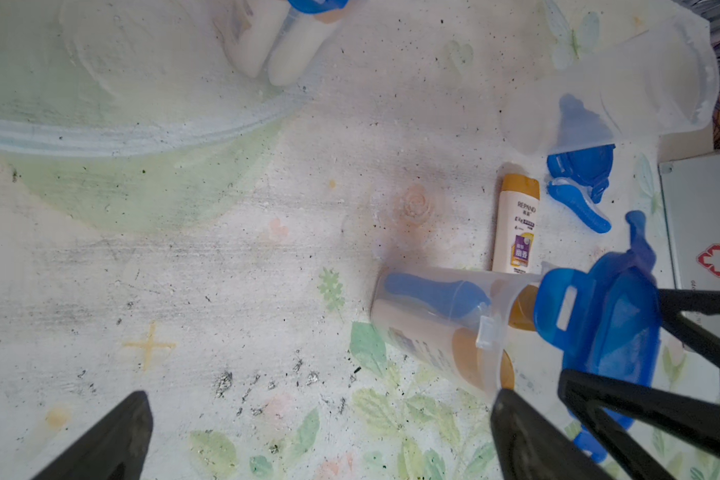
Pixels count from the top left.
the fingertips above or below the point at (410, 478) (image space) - above
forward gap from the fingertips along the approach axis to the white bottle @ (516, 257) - 22.3 cm
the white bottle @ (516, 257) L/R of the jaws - right
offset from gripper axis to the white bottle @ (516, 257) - right: 18.7 cm, then down: 9.8 cm
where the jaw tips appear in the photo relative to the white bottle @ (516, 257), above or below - below
